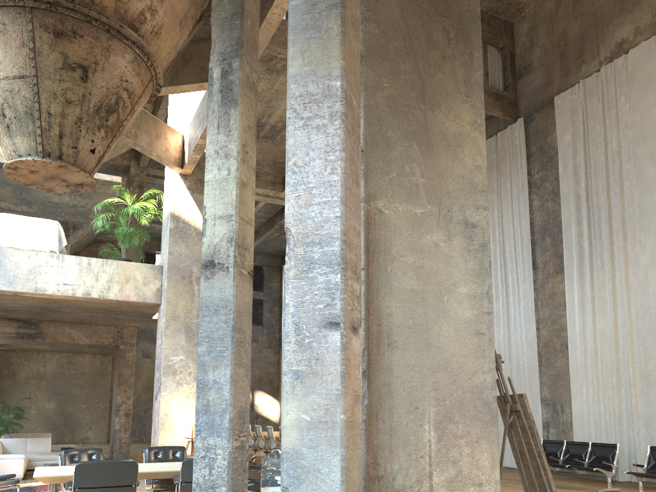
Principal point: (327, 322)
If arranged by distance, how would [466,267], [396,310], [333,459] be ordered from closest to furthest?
1. [333,459]
2. [396,310]
3. [466,267]

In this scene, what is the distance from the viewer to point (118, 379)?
1621 centimetres

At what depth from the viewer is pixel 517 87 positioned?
1454 cm

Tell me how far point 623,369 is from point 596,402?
0.87 meters

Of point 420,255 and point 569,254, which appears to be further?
point 569,254

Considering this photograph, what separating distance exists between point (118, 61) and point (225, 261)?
8.05 ft

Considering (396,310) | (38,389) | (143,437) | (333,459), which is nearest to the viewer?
(333,459)

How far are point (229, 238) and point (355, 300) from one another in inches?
76.4

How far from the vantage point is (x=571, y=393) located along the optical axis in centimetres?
1215

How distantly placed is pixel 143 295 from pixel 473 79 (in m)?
7.40

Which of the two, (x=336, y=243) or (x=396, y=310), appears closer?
(x=336, y=243)

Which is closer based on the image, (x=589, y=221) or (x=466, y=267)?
(x=466, y=267)

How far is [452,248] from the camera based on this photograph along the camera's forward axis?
404cm

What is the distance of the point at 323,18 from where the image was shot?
2.98 metres

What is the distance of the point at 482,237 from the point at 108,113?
3.78m

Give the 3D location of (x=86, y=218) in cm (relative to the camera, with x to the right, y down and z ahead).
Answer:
(-605, -261, 1412)

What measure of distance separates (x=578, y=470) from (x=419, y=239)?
333 inches

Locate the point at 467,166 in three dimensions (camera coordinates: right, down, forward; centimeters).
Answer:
(104, -117, 421)

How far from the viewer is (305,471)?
2640mm

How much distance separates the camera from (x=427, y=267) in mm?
3921

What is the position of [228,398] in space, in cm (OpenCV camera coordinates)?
(-76, 58, 429)

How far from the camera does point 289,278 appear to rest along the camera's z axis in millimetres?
2819

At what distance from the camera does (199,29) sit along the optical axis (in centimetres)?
737
